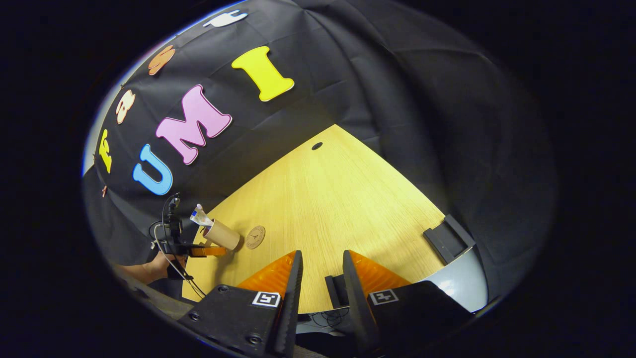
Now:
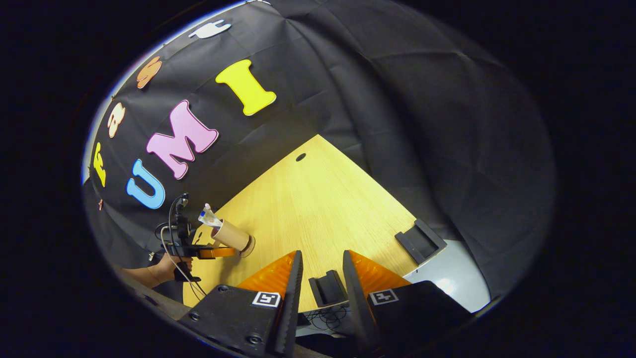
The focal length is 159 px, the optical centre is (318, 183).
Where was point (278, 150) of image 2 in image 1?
[294, 139]
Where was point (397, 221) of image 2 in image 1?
[425, 216]
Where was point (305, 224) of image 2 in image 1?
[322, 216]
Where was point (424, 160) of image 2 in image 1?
[442, 158]
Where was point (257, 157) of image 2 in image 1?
[270, 145]
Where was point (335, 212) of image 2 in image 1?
[356, 204]
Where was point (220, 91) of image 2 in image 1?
[236, 76]
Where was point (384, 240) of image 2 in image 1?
[411, 236]
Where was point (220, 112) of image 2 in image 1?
[235, 97]
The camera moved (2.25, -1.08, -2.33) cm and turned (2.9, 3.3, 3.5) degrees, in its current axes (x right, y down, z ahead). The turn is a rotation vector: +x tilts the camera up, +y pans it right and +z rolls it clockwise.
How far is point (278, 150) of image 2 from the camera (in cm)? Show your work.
Same point in image 1: (294, 139)
Lens distortion: too large to triangulate
Estimated depth ≈ 76.1 cm
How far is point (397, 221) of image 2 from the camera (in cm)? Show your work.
Same point in image 1: (425, 216)
Lens distortion: too large to triangulate
Estimated depth ≈ 21.2 cm
